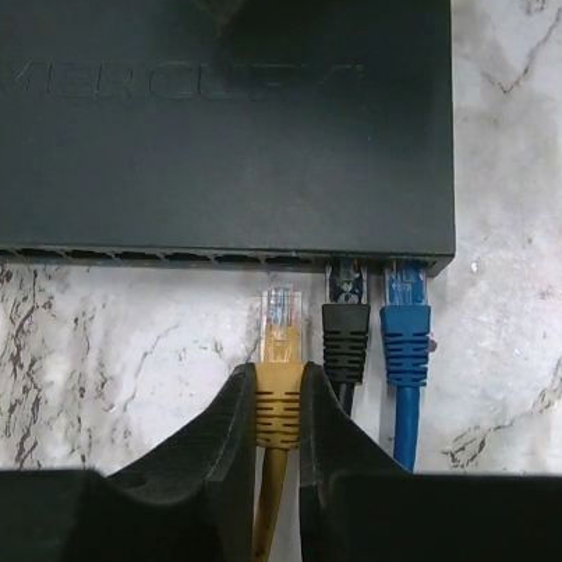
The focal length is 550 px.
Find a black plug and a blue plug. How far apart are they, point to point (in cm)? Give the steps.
Black plug: at (345, 338), depth ~ 14.9 cm
Blue plug: at (405, 331), depth ~ 14.8 cm
Gap across the image ~ 1.6 cm
Depth gap = 14.9 - 14.8 = 0.1 cm
Distance = sqrt(gap across the image**2 + depth gap**2) = sqrt(1.6**2 + 0.1**2) = 1.6 cm
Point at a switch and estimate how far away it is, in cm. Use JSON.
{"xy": [176, 108], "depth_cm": 15.3}
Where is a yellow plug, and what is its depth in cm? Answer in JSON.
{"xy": [278, 333], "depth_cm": 15.2}
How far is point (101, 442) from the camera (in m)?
0.160
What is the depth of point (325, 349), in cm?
14.9
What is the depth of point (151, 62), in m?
0.156
